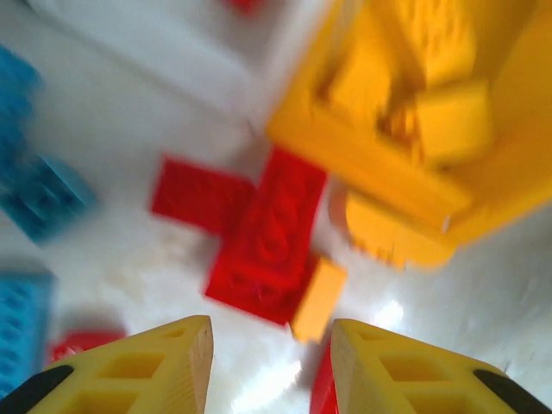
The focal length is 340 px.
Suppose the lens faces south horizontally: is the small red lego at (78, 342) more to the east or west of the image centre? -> East.
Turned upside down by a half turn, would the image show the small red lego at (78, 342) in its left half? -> No.
